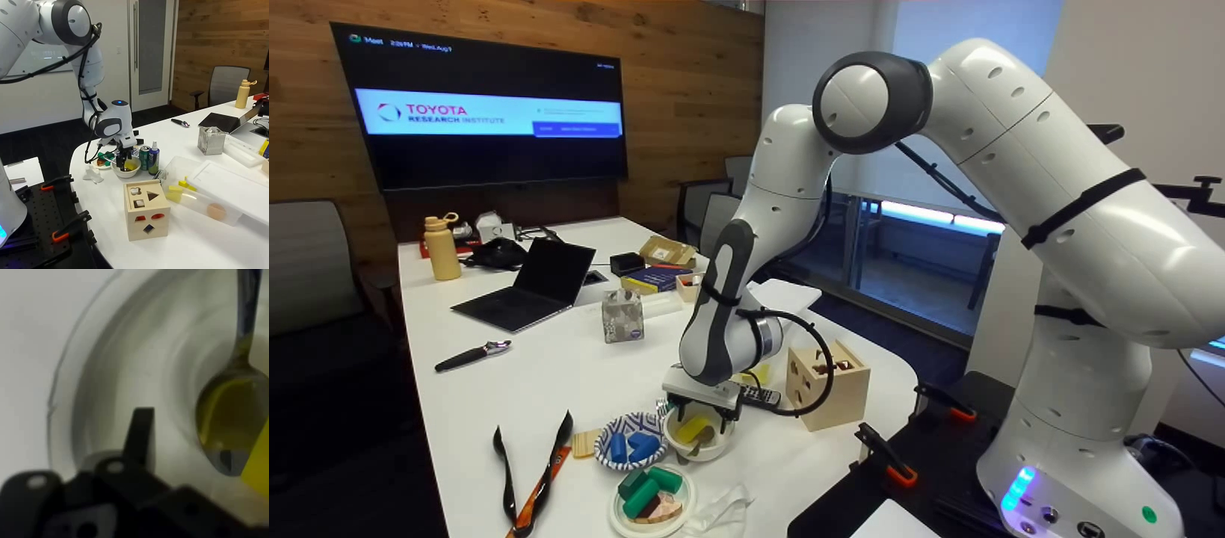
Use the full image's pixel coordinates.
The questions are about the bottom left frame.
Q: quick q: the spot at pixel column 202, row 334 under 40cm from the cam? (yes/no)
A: Yes
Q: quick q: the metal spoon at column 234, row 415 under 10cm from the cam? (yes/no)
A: No
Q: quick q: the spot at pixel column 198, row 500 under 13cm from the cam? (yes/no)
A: Yes
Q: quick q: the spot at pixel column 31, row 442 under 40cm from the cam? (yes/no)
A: Yes
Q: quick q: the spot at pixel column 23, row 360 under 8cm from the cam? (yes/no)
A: No
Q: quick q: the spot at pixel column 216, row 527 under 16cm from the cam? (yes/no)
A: Yes
